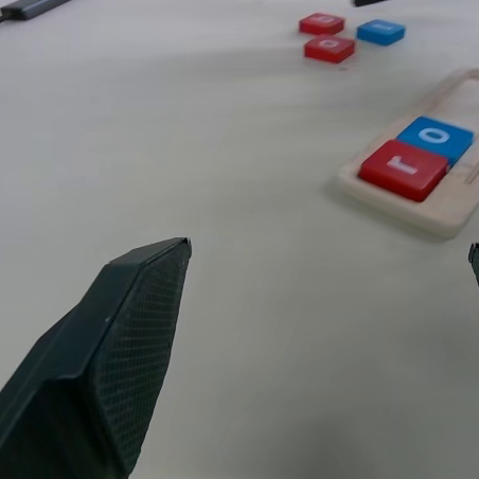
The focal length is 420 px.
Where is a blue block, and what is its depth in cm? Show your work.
Position in the image: (427, 134)
Edge pixels: (410, 124), (466, 151)
Apparent span = √((466 - 410)² + (151 - 124)²) = 62 px
Actual span ≈ 3.3 cm
Distance from the camera = focal length · actual span / apparent span = 420 · 3.3 / 62 = 22.4 cm
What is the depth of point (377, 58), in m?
0.328
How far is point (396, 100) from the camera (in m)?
0.275
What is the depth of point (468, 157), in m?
0.215
